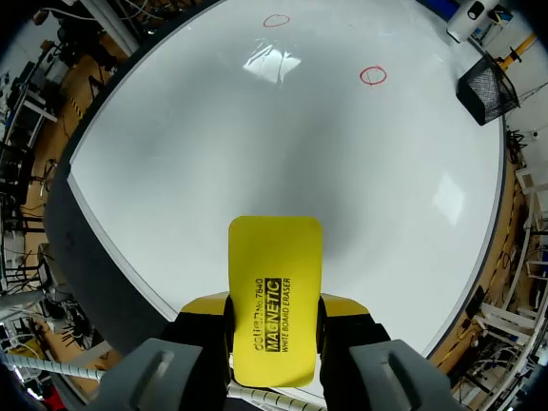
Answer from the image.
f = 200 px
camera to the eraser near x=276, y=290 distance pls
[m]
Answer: Around 0.086 m
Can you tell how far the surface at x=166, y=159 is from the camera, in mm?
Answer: Around 181 mm
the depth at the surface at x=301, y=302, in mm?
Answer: Around 84 mm
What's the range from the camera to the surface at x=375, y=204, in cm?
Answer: Around 16.7 cm
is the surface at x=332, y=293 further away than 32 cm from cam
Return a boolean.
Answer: False
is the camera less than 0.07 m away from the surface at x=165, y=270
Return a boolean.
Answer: False
